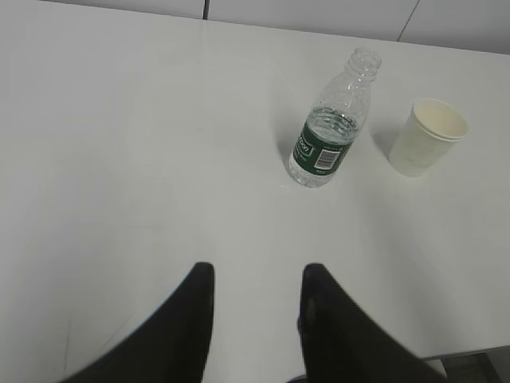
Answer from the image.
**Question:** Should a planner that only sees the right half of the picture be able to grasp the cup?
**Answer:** yes

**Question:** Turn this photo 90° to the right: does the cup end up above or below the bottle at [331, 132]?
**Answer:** below

